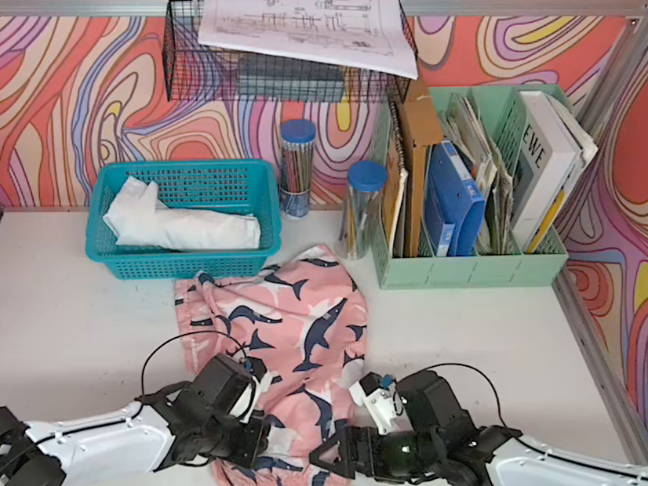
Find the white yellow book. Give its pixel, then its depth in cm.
(557, 149), 94.4 cm
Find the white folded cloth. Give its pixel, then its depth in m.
(136, 216), 1.117 m
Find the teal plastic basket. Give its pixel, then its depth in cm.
(149, 218), 112.1 cm
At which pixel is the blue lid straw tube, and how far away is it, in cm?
(367, 183), 98.0 cm
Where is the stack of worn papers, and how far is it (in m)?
(499, 230), 1.019 m
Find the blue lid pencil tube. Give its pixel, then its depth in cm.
(296, 159), 110.9 cm
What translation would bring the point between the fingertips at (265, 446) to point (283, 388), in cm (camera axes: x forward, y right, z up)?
7.2, 3.3, 7.3
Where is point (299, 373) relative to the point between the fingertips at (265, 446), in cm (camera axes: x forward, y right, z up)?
9.6, 6.1, 9.3
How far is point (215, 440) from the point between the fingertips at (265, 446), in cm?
16.4
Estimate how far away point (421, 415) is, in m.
0.717
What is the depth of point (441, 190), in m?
1.028
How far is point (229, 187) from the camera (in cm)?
120.8
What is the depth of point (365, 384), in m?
0.838
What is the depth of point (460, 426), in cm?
70.4
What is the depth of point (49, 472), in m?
0.462
